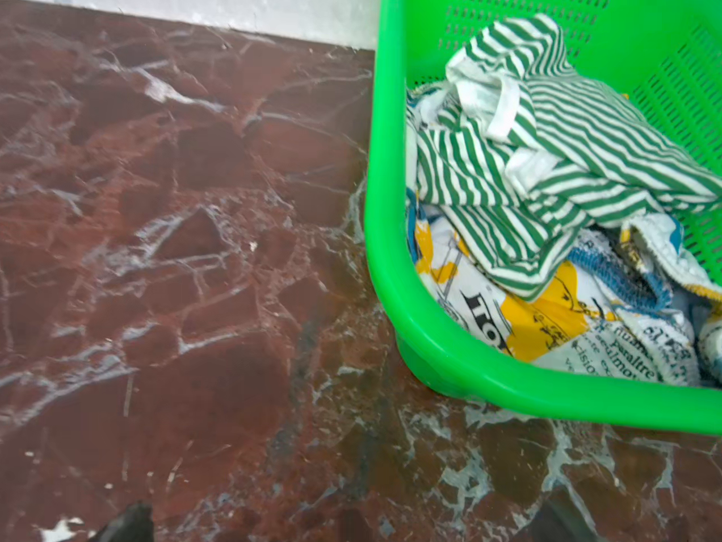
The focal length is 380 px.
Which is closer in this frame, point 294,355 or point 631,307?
point 294,355

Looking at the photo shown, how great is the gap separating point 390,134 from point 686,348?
194 millimetres

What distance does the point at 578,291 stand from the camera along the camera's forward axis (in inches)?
9.51

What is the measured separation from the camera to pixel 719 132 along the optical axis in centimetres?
28.6

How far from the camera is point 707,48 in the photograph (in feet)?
1.023

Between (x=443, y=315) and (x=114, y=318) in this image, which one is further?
(x=114, y=318)

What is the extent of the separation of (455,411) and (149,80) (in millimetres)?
333

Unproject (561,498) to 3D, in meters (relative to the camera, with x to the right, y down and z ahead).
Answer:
(0.102, 0.110, 0.195)

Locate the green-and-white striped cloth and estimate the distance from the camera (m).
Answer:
(563, 158), 0.248 m

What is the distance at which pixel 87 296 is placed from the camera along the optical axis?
0.686ft

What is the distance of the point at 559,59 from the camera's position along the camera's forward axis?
306 mm

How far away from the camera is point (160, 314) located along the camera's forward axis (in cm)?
21.1

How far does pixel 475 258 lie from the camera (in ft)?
0.771

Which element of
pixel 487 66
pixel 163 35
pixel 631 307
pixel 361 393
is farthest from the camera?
pixel 163 35

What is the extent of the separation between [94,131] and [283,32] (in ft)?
0.664

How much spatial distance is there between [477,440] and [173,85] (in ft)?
1.099

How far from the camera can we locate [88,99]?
29.4 centimetres

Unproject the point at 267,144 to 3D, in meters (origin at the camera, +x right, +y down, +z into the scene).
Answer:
(-0.073, -0.090, 0.299)
